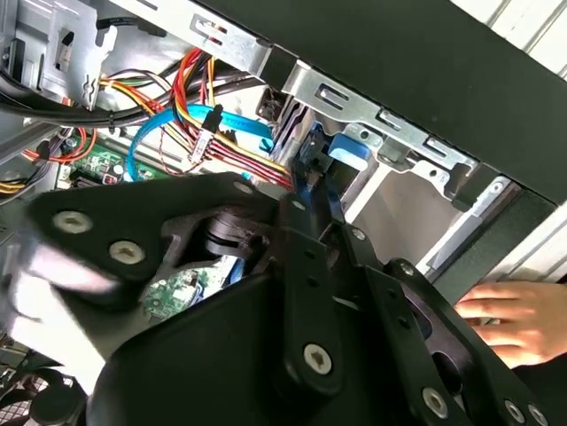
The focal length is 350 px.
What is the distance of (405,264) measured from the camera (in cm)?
12.3

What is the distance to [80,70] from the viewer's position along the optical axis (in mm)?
220

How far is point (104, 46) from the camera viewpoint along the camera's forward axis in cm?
21.3

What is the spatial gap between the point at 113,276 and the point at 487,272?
0.156 metres

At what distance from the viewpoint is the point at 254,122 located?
18.9 cm

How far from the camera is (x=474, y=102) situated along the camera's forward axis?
0.393 feet

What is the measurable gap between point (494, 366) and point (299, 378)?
0.061m

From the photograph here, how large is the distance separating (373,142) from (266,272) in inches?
3.05

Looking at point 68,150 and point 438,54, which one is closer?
point 438,54

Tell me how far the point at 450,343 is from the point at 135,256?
8.6 cm

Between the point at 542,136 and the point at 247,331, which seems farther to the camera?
the point at 542,136

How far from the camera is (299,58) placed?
11.3cm

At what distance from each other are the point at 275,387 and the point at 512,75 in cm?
12.1

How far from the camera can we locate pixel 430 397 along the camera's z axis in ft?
0.218

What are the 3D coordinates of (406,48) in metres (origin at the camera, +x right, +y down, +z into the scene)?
(0.040, -0.052, 0.111)

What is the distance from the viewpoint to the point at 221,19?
10.9 centimetres

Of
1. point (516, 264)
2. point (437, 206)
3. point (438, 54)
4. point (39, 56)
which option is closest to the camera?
point (438, 54)

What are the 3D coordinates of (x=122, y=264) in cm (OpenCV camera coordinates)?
(-3.1, 1.0, 6.7)

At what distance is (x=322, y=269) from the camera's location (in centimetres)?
9.0

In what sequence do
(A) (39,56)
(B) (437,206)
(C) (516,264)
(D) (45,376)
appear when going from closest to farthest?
(B) (437,206), (A) (39,56), (D) (45,376), (C) (516,264)

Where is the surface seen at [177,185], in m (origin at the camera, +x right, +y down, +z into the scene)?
(-0.029, -0.007, 0.097)

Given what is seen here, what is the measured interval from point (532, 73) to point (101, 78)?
0.237 metres

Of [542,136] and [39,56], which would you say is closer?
[542,136]
